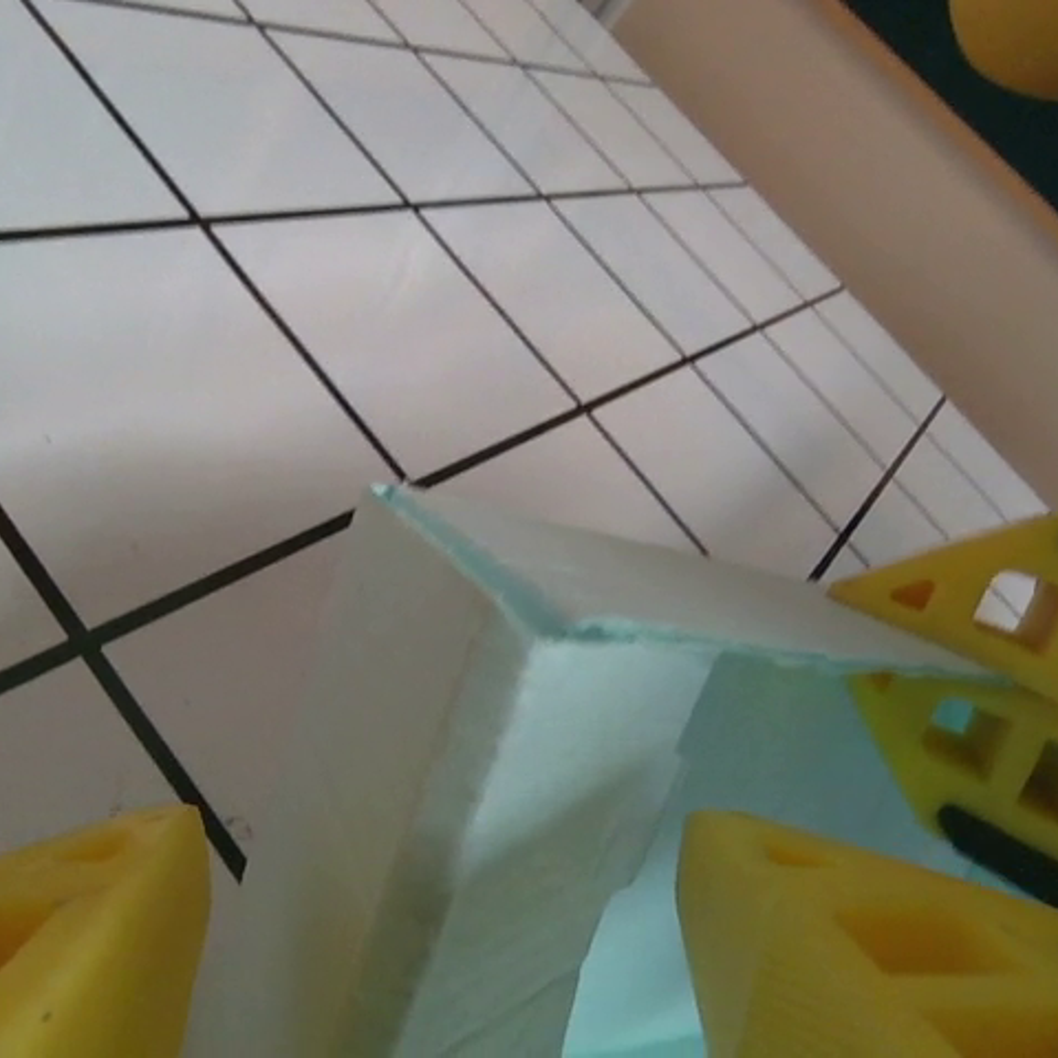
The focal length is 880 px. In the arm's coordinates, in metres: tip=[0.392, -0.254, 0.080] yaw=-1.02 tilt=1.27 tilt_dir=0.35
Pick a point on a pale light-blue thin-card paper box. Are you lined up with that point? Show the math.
Pale light-blue thin-card paper box: pixel (534, 693)
Spot straight below the gripper: (443, 851)
Error right in the image ≈ -0.008 m (as if seen from straight overhead; perspective puts the point's pixel right of the landing spot)
Error up in the image ≈ 0.002 m
Image right, in the arm's axes = (cos(yaw), sin(yaw)) = (cos(-1.02), sin(-1.02)) = (0.523, -0.852)
Image up, in the arm's axes = (-sin(yaw), cos(yaw)) = (0.852, 0.523)
Move = error right × image right + error up × image up = -0.008 × (0.523, -0.852) + 0.002 × (0.852, 0.523) = (-0.002, 0.008) m
Goal = tip + move = (0.392, -0.254) + (-0.002, 0.008) = (0.390, -0.246) m
Distance to move = √((-0.002)² + 0.008²) = 0.008 m
Lined up (within 0.02 m)? 0.008 < 0.02, so yes
